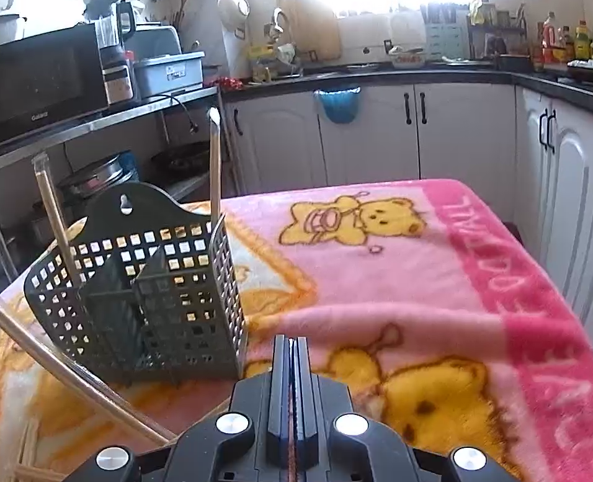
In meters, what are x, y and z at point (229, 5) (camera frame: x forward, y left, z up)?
(1.713, 0.347, 1.245)

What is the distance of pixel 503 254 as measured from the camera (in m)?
0.398

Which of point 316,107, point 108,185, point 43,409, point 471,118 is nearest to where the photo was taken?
point 43,409

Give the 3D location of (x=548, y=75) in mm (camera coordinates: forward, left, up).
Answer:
(965, -828, 552)

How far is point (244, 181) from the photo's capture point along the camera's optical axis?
180.9 cm

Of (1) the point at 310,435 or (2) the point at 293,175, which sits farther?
(2) the point at 293,175

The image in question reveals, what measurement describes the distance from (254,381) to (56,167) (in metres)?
1.476

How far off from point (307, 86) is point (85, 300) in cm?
141.7

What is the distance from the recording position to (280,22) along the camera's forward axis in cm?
162.6

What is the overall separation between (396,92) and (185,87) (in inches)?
33.92

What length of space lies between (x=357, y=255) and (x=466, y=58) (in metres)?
1.676

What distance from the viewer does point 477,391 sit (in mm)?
243

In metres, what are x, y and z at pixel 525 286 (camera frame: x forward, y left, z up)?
(0.338, -0.236, -0.044)

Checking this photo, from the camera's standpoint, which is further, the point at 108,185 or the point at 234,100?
the point at 234,100

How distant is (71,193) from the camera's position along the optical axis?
102.1 centimetres

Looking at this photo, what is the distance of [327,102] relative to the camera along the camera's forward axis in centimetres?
140.6

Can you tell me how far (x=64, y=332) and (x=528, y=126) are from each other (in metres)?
1.379

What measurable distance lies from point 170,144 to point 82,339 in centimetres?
171.7

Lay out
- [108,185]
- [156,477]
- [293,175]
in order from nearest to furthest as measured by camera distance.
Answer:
[156,477], [108,185], [293,175]

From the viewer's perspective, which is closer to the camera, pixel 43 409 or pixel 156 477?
pixel 156 477

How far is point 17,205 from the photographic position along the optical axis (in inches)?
42.10

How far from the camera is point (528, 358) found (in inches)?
10.07

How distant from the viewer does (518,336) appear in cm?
27.3
